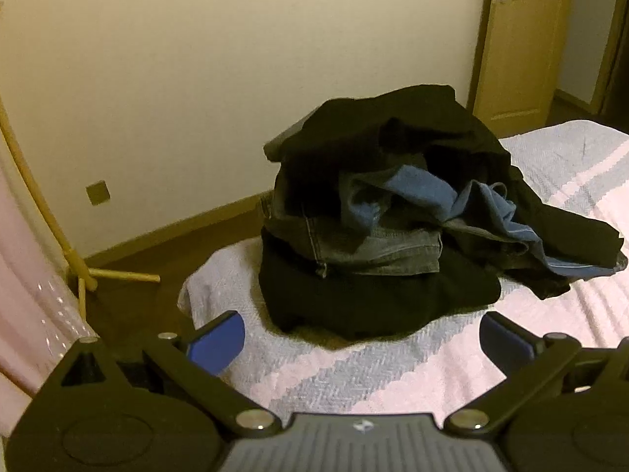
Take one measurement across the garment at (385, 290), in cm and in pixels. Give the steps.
Physical size: about 35.6 cm
Opposite edges: (258, 280), (496, 300)
Size in pixels = sqrt((496 - 258)^2 + (300 - 280)^2) = 239 px
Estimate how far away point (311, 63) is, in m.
1.282
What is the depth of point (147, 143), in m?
1.116
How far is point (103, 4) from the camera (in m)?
0.712
